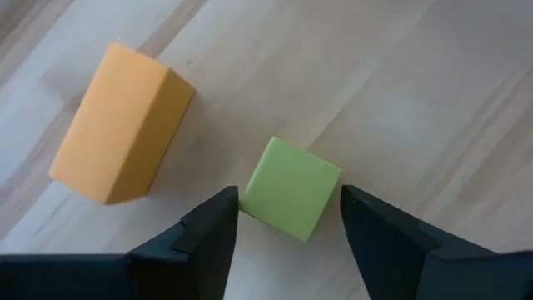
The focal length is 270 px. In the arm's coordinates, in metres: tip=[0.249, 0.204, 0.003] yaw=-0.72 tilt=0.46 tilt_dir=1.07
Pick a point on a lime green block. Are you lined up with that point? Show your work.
Lime green block: pixel (295, 178)
Going straight down, the gripper lands at: (293, 199)
Offset right in the image ≈ 0.002 m
Offset up in the image ≈ 0.008 m
Image right, in the arm's axes = (cos(yaw), sin(yaw)) = (cos(-0.72), sin(-0.72)) = (0.752, -0.659)
Image up, in the arm's axes = (-sin(yaw), cos(yaw)) = (0.659, 0.752)
Move = offset right · image right + offset up · image up = 0.002 · (0.752, -0.659) + 0.008 · (0.659, 0.752) = (0.007, 0.005) m
Target = tip + move = (0.249, 0.204) + (0.007, 0.005) = (0.256, 0.209) m
Distance to move = √(0.007² + 0.005²) = 0.009 m
Lined up (within 0.02 m)? 0.009 < 0.02, so yes
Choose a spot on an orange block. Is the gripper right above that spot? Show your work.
Orange block: pixel (130, 112)
Going straight down, the gripper lands at: (293, 199)
Offset right in the image ≈ -0.063 m
Offset up in the image ≈ 0.035 m
Image right, in the arm's axes = (cos(yaw), sin(yaw)) = (cos(-0.72), sin(-0.72)) = (0.752, -0.659)
Image up, in the arm's axes = (-sin(yaw), cos(yaw)) = (0.659, 0.752)
Move = offset right · image right + offset up · image up = -0.063 · (0.752, -0.659) + 0.035 · (0.659, 0.752) = (-0.024, 0.068) m
Target = tip + move = (0.249, 0.204) + (-0.024, 0.068) = (0.225, 0.272) m
Distance to move = √((-0.024)² + 0.068²) = 0.072 m
Lined up (within 0.02 m)? 0.072 ≥ 0.02, so no
